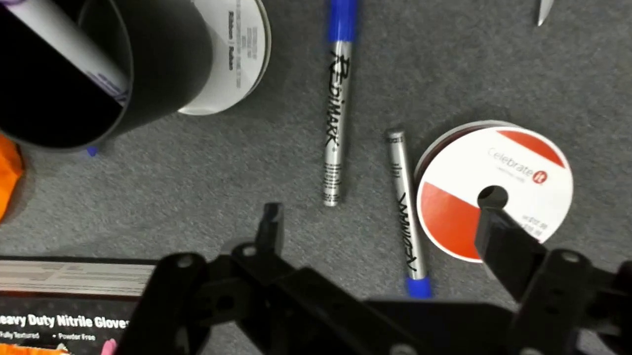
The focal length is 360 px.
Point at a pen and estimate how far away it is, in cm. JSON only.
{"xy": [69, 49], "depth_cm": 16.3}
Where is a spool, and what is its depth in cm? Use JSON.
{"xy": [241, 54], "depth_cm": 23.5}
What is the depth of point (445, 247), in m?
0.270
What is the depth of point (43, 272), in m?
0.313
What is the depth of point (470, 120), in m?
0.262
